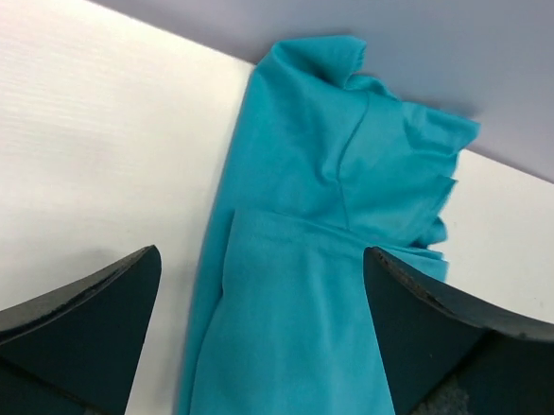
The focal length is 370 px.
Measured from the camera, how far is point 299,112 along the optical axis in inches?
10.91

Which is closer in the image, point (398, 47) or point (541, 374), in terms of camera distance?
point (541, 374)

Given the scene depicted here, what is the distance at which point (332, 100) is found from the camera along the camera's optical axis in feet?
0.910

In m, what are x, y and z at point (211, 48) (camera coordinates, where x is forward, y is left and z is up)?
(0.268, 0.047, 0.115)

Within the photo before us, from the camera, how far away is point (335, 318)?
257 millimetres

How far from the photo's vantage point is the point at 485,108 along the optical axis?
1.145 ft

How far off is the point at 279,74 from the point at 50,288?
201 millimetres

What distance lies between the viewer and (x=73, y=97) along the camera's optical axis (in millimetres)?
213

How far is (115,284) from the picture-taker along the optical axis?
0.108m

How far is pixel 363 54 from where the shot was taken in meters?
0.273

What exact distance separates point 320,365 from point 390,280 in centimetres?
15.4

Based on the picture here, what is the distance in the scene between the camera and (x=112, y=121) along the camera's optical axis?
0.223 m

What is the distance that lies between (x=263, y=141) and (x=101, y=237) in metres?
0.126

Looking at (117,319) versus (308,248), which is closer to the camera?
(117,319)

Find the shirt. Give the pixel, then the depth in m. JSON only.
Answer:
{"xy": [315, 292], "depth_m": 0.248}

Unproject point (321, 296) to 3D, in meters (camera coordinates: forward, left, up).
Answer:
(0.250, -0.030, -0.060)

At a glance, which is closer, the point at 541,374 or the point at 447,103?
the point at 541,374

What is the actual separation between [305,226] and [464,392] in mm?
184
